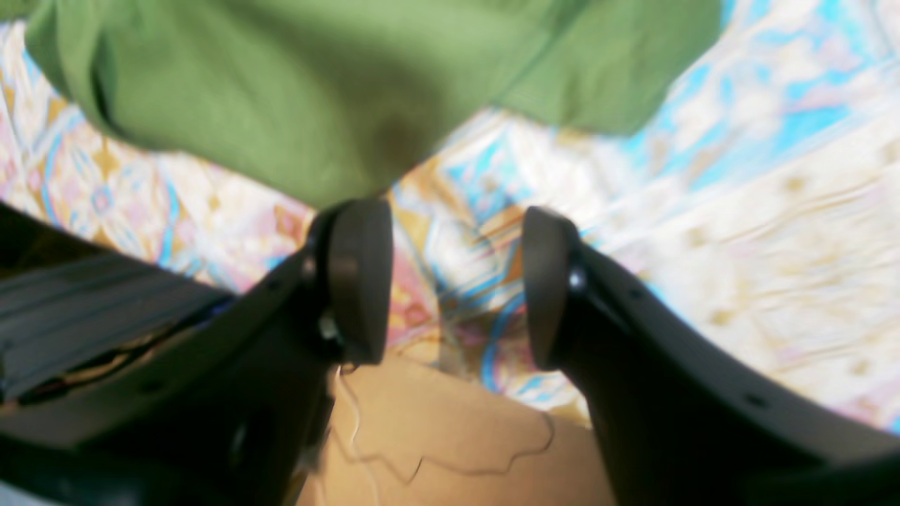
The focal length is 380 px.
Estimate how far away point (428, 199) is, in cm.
15.7
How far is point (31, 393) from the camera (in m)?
0.260
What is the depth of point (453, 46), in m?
0.139
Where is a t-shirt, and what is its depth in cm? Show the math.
Pixel: (281, 84)
Endpoints: (77, 104), (660, 104)
Size in the image = 660 - 77 = 583 px
Real size ≈ 22.9 cm
Distance from the camera = focal length * real size / size in the image = 380 * 22.9 / 583 = 14.9 cm
